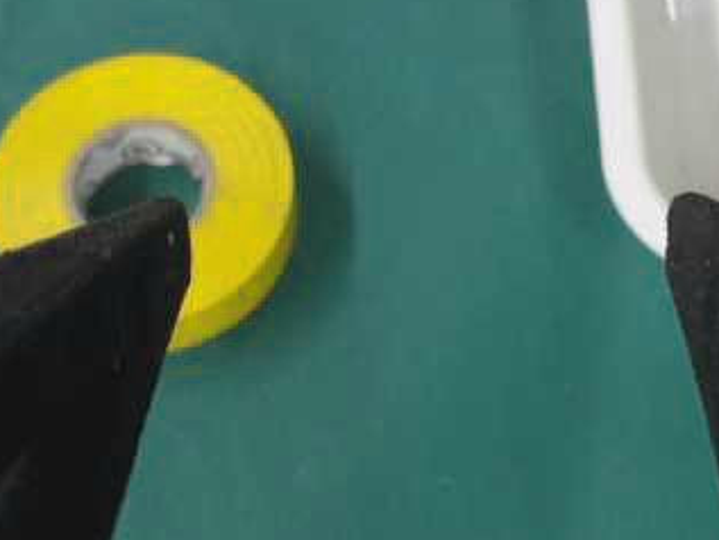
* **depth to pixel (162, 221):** 0.146 m.
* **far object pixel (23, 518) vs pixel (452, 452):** Pixel (452, 452).
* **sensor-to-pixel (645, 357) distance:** 0.349 m.
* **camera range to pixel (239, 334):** 0.354 m.
